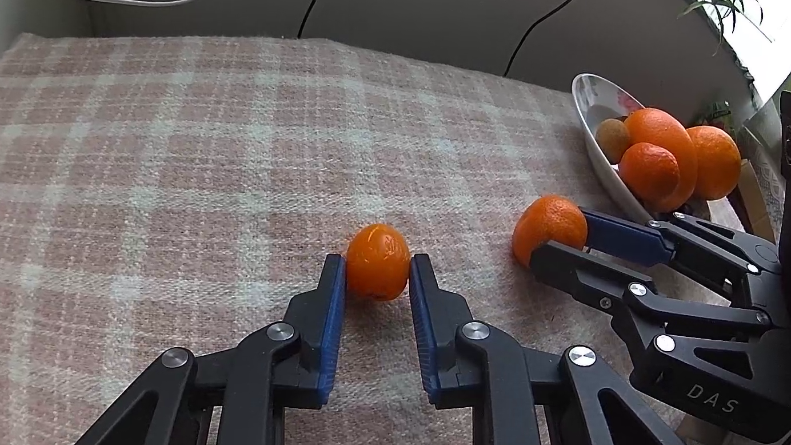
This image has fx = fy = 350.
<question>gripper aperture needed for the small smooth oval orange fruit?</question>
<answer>0.022m</answer>
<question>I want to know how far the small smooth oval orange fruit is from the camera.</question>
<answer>0.115m</answer>
